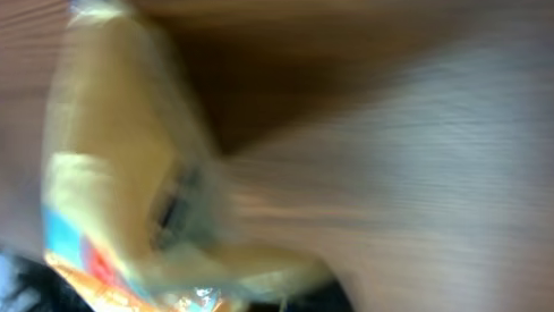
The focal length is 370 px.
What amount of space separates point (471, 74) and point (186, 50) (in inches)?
5.22

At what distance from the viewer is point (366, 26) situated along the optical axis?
0.448ft

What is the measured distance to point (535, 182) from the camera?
14.2cm

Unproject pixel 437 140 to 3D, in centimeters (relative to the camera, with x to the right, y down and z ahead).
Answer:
(6.8, -0.7, 15.2)

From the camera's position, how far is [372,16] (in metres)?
0.13

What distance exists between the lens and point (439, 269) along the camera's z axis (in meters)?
0.20

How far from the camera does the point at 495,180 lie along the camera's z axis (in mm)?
151

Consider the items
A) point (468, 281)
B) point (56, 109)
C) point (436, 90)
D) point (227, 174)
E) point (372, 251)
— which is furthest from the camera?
point (56, 109)

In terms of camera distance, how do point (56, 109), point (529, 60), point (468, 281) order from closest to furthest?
1. point (529, 60)
2. point (468, 281)
3. point (56, 109)

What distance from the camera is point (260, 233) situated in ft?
0.88

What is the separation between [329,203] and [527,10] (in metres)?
0.13

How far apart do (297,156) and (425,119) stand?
0.07m

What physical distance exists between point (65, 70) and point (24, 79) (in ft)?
0.21

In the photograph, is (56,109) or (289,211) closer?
(289,211)

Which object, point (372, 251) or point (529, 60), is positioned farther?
point (372, 251)

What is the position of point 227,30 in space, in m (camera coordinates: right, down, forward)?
(-0.022, -0.057, 0.168)

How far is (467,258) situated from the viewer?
187 millimetres

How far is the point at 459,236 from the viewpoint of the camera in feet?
0.59

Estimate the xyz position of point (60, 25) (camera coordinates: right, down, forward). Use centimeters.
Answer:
(-13.0, -7.8, 22.6)

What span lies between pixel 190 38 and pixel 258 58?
38mm

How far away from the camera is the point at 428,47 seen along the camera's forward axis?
13.0 cm

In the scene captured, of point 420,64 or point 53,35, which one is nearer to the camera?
point 420,64
